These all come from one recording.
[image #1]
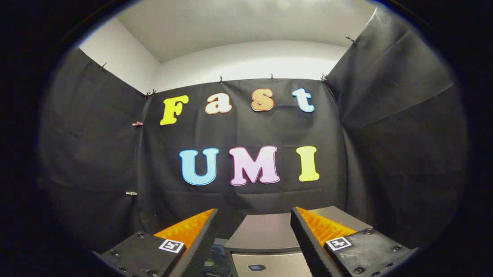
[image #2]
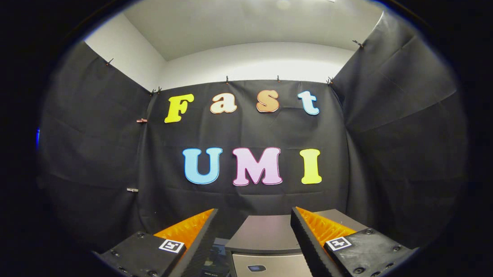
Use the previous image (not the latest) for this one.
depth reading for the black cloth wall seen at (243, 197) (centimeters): 96.3
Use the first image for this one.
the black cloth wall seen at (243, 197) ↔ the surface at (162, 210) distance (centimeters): 69.8
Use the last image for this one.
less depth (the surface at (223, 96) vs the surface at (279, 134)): surface at (279, 134)
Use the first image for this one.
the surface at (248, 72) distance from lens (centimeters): 147.8
